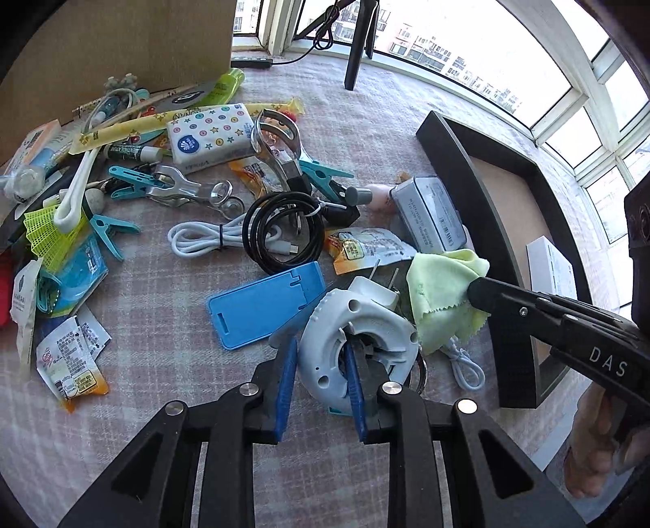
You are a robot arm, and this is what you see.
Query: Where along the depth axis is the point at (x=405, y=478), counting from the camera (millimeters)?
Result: 39
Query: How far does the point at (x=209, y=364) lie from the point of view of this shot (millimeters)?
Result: 137
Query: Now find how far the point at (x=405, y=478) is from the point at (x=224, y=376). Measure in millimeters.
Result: 126
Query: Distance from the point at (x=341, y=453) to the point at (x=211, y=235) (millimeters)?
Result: 168
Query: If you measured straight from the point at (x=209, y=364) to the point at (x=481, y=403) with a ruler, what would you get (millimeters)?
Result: 223
